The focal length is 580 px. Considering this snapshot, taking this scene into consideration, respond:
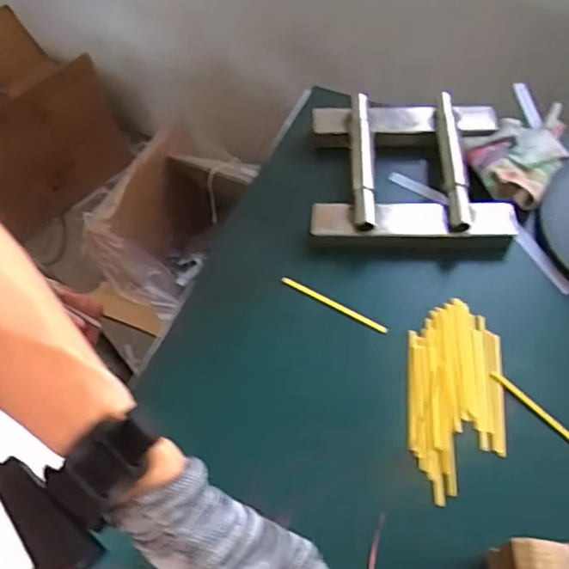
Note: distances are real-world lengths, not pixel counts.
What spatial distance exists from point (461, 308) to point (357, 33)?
96.4cm

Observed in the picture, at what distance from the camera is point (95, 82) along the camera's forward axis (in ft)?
4.36

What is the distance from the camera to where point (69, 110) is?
135.9cm

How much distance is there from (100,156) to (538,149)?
43.06 inches

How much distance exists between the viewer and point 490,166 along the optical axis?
1.937ft

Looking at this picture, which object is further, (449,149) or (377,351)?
(449,149)

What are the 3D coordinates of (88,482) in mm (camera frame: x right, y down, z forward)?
(-95, 96, 283)

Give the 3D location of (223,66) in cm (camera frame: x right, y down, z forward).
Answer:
(-15.1, -53.5, 143.6)

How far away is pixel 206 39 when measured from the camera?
1.36 metres

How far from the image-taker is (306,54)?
1385 millimetres

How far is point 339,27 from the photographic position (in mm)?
1309

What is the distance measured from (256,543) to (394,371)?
0.25 metres

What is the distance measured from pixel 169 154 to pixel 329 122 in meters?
0.53

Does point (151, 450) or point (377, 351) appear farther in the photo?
point (377, 351)

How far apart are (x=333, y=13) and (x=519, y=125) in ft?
2.54

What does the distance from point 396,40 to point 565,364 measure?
3.332 ft

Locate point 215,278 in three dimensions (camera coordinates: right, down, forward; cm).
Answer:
(-6.5, -0.6, 55.3)

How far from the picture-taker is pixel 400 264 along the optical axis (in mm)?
596

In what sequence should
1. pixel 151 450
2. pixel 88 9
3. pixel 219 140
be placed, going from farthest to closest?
pixel 219 140
pixel 88 9
pixel 151 450

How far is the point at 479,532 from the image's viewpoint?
45.2 cm

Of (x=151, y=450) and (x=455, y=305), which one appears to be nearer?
(x=151, y=450)

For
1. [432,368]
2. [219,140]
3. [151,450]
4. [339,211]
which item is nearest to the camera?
[151,450]

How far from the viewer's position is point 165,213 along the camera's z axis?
113.5 centimetres
